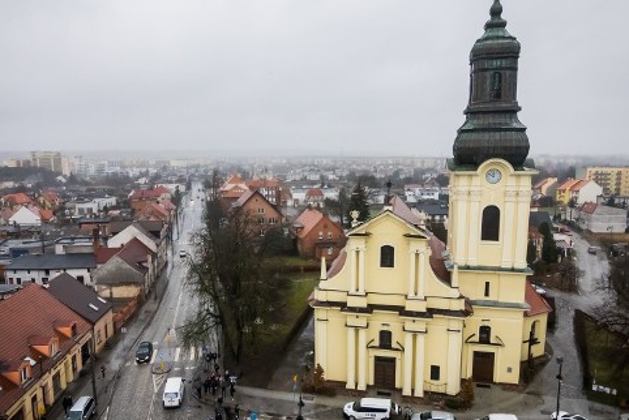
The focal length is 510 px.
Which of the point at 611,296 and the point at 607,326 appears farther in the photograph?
the point at 611,296

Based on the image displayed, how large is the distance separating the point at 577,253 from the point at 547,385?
5213 cm

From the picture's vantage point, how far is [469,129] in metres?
30.2

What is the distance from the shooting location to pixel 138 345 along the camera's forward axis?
39139 mm

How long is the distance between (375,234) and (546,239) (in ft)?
136

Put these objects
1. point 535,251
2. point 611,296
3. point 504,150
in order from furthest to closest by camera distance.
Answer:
1. point 535,251
2. point 611,296
3. point 504,150

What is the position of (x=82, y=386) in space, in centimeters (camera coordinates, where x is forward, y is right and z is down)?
(3227, -1503, 1148)

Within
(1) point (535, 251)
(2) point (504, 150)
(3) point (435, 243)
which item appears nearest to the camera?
(2) point (504, 150)

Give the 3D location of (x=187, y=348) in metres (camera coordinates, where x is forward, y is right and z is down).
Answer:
(38.01, -9.65, 10.55)

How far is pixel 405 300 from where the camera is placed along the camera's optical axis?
30.1 metres

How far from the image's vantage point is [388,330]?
3055 centimetres

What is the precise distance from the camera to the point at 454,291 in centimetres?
2947

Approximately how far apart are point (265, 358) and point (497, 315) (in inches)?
633

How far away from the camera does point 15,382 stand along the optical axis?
2633 centimetres

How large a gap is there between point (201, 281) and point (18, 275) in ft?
92.3

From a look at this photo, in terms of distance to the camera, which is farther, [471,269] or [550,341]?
[550,341]

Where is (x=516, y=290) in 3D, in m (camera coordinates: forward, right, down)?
(30.72, 12.03, 4.81)

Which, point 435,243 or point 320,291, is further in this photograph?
point 435,243

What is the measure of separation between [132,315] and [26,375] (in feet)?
60.9

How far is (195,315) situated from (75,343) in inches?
513

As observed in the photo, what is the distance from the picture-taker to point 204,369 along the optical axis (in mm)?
34545

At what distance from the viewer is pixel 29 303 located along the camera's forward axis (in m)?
32.9

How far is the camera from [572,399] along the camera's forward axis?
3004 cm
